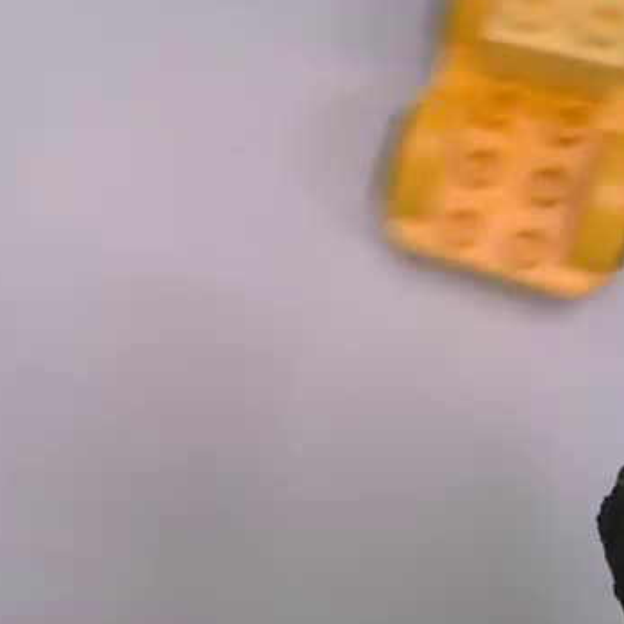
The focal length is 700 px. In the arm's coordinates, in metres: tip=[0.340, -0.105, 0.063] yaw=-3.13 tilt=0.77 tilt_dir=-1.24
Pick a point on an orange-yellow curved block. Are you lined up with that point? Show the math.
Orange-yellow curved block: pixel (524, 163)
Spot straight below the gripper: (371, 471)
Gap right in the image ≈ 0.045 m
Gap up in the image ≈ 0.073 m
Image right, in the arm's axes = (cos(yaw), sin(yaw)) = (cos(-3.13), sin(-3.13)) = (-1.000, -0.012)
Image up, in the arm's axes = (-sin(yaw), cos(yaw)) = (0.012, -1.000)
Move = gap right × image right + gap up × image up = 0.045 × (-1.000, -0.012) + 0.073 × (0.012, -1.000) = (-0.044, -0.074) m
Goal = tip + move = (0.340, -0.105) + (-0.044, -0.074) = (0.296, -0.179) m
Length of the move = √((-0.044)² + (-0.074)²) = 0.086 m
Lined up (within 0.02 m)? 0.086 ≥ 0.02, so no
